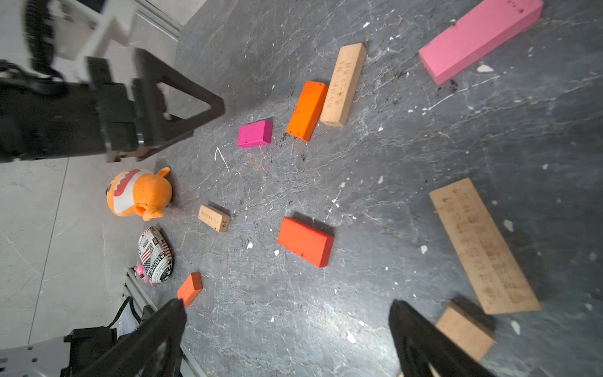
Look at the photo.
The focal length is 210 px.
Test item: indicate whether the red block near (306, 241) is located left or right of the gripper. Confirmed: right.
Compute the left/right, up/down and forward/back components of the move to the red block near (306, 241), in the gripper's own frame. It's 0.015 meters to the right, 0.054 meters down and 0.109 meters forward.
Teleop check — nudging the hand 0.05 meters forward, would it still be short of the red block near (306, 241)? Yes.
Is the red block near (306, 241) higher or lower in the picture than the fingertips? In the picture, the red block near (306, 241) appears higher than the fingertips.
